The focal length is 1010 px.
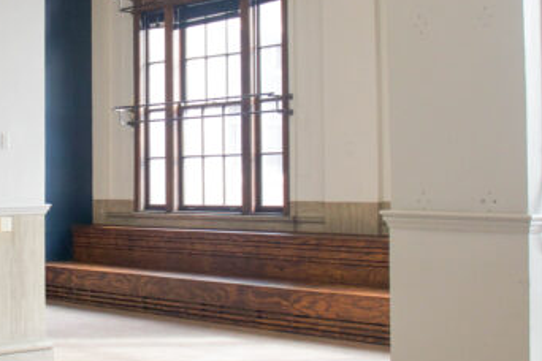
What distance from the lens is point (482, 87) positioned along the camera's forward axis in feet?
12.3

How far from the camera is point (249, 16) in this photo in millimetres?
9925

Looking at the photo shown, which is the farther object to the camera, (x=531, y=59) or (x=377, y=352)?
(x=377, y=352)

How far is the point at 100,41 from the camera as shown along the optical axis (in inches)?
448

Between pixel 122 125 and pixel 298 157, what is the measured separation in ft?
8.26

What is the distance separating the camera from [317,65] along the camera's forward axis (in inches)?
369

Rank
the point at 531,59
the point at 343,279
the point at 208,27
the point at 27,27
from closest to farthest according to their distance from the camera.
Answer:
the point at 531,59
the point at 27,27
the point at 343,279
the point at 208,27

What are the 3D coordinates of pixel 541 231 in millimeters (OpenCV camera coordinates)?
(929, 175, 3684)

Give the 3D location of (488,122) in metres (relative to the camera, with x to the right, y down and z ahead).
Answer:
(0.77, -0.21, 3.72)

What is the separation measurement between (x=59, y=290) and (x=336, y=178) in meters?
3.30

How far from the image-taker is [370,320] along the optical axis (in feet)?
25.9

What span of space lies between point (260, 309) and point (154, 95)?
329 cm

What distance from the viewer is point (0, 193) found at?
20.8 feet

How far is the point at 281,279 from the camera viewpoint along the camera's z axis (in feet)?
30.1

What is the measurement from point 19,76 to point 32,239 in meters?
1.07

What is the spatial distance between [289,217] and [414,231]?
5.76 meters

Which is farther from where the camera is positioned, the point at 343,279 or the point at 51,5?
the point at 51,5

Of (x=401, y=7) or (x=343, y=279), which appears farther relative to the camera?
(x=343, y=279)

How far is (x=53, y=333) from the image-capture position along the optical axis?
27.3ft

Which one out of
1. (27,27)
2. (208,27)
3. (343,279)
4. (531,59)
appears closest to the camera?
(531,59)

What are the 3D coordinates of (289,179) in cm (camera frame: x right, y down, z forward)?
(16, -1, 965)

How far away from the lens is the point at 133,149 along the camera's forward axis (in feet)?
36.3

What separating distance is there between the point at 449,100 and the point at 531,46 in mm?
342
